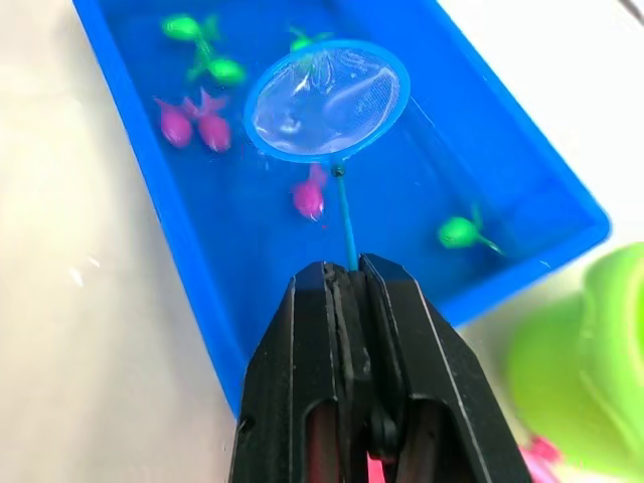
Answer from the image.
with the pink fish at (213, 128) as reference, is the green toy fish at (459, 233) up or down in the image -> down
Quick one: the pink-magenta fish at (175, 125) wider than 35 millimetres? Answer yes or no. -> no
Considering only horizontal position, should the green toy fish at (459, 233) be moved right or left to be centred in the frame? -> left
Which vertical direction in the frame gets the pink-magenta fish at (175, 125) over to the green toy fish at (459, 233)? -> down
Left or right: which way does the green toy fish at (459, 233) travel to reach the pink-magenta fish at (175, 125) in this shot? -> left
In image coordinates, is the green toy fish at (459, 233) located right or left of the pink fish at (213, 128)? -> right
